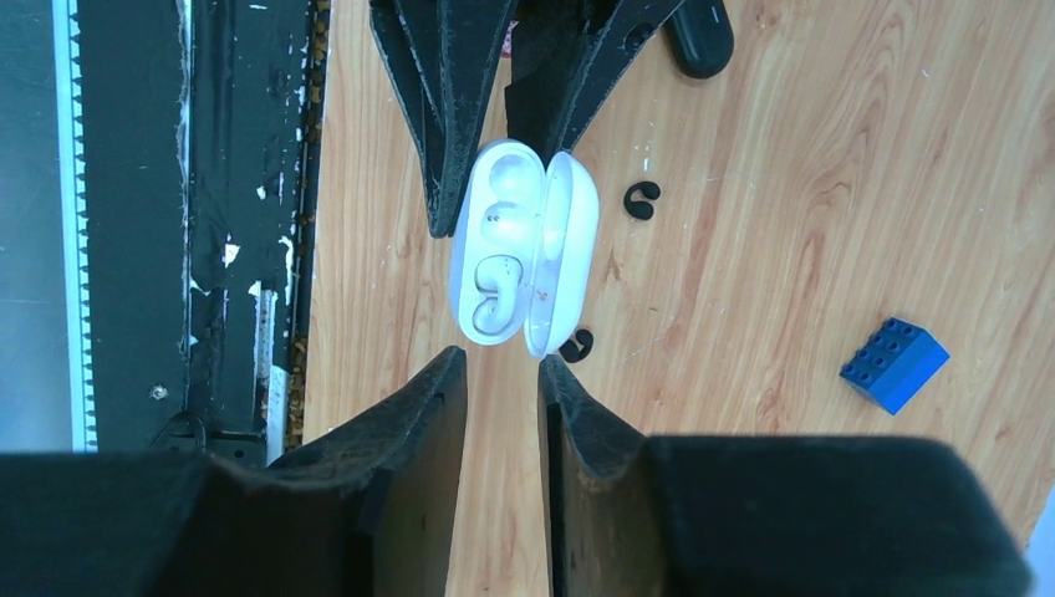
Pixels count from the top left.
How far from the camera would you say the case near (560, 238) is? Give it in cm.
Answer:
15.8 cm
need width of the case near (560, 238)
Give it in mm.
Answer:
44 mm
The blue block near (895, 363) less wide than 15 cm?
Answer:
yep
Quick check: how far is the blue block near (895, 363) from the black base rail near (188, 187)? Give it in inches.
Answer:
20.1 in
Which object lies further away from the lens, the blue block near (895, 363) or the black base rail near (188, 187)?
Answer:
the blue block
